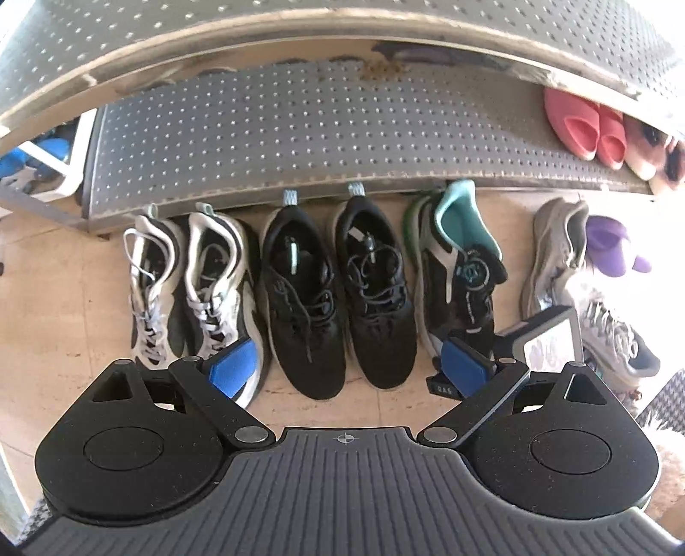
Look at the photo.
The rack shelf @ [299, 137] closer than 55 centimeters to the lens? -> Yes.
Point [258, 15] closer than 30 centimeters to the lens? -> Yes.
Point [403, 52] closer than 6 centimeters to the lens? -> No.
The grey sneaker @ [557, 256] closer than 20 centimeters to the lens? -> No.
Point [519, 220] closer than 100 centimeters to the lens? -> Yes.
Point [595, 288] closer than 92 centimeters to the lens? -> Yes.
